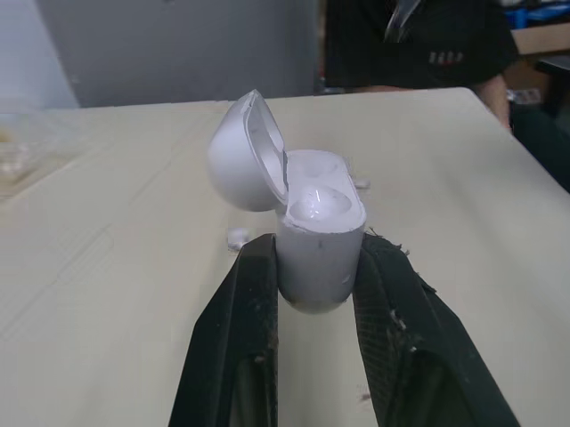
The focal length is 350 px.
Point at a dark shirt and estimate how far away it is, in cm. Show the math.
Pixel: (458, 44)
Edge pixels: (326, 44), (515, 44)
Apparent span = 515 - 326 = 189 px
Actual span ≈ 47.2 cm
Distance = focal length · actual span / apparent span = 350 · 47.2 / 189 = 87.4 cm
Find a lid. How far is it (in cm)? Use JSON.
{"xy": [246, 153], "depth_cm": 7.5}
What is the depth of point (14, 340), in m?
0.219
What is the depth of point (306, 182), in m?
0.085
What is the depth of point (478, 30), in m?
0.819
